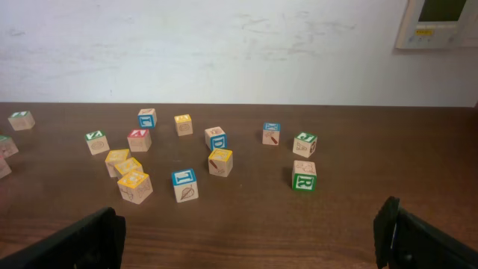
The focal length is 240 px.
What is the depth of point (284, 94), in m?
0.615
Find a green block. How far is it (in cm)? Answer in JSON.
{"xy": [304, 183], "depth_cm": 34.1}
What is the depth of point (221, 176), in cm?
37.7
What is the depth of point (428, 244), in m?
0.067
